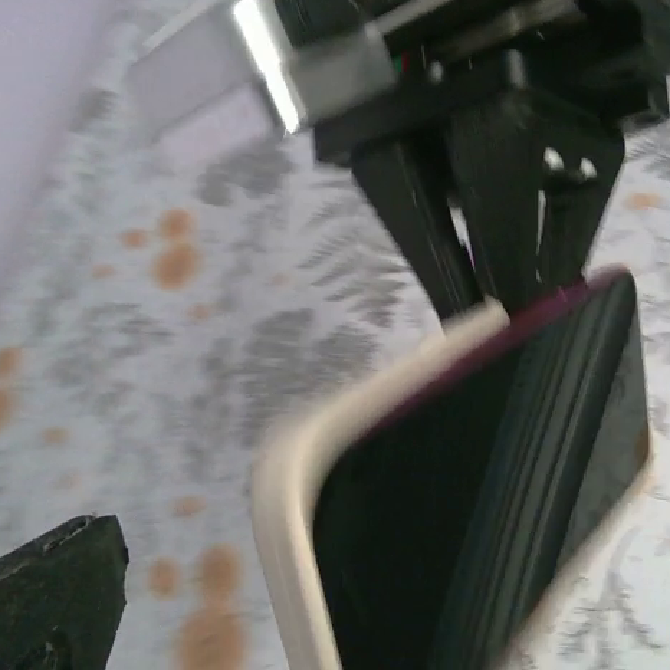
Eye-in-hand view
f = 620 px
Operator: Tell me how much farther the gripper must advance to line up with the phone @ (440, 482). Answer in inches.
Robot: 0.9 inches
